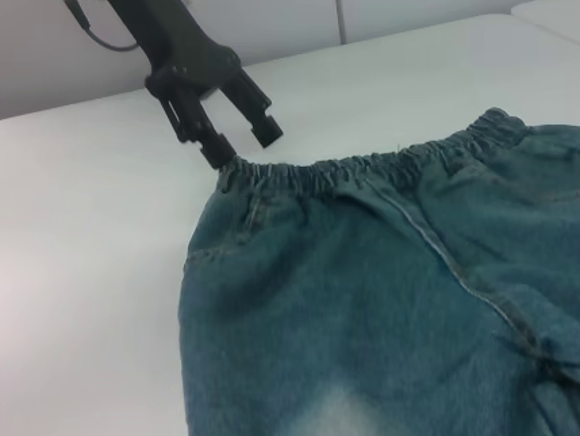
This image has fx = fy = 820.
Looking at the spot at (175,276) and the spot at (102,425), what sits nearer the lens is the spot at (102,425).
In this image, the depth of the spot at (523,253) is roughly 495 mm.
The Euclidean distance from the spot at (285,129) to the spot at (298,404) measures 370 mm.
